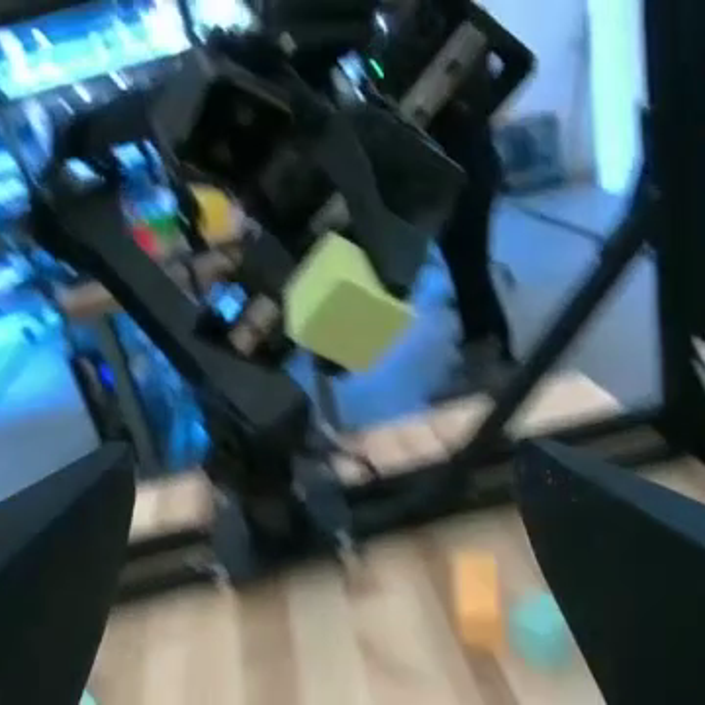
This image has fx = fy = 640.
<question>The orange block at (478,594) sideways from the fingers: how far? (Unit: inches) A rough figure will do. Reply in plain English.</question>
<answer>Measured left/right from the fingertips, the orange block at (478,594) sits 5 inches right.</answer>
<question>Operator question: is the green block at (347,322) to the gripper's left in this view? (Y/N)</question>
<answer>N.</answer>
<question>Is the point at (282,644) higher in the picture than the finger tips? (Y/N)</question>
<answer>N.</answer>
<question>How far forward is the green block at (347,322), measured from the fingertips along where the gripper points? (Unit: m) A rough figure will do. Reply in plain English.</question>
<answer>The forward distance from the fingertips along the approach axis to the green block at (347,322) is 0.10 meters.</answer>
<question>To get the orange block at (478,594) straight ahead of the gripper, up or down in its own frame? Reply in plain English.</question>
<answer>For pointing at the orange block at (478,594), the required vertical shift in the gripper's own frame is down.</answer>
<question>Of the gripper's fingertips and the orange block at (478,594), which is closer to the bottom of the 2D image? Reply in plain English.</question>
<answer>The orange block at (478,594) is closer to the bottom edge than the gripper's fingertips.</answer>
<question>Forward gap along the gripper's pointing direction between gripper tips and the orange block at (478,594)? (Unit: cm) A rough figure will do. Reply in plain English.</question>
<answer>Counting only the direction the gripper points, the orange block at (478,594) is ahead of the jaw tips by 25 centimeters.</answer>
